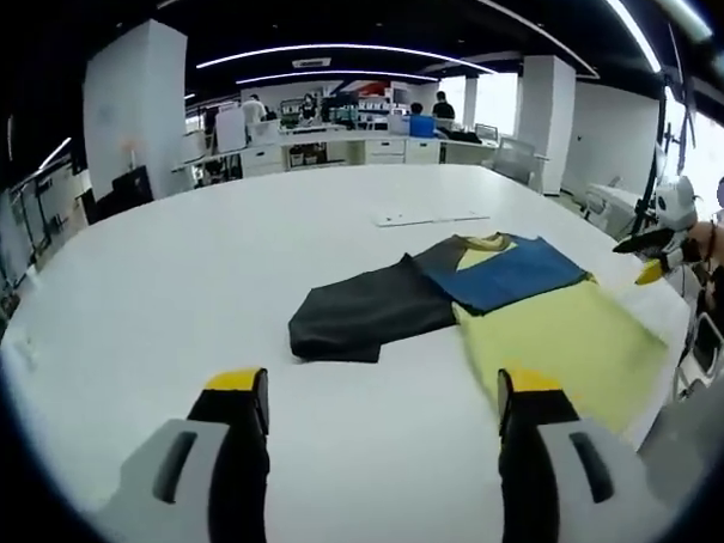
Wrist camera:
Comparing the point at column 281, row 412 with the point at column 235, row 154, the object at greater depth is the point at column 235, row 154.
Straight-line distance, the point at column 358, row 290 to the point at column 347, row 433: one hundred ninety-two millimetres.
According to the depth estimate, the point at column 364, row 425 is one hundred ninety-two millimetres from the camera.
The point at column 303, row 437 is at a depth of one hundred eighty-one millimetres.
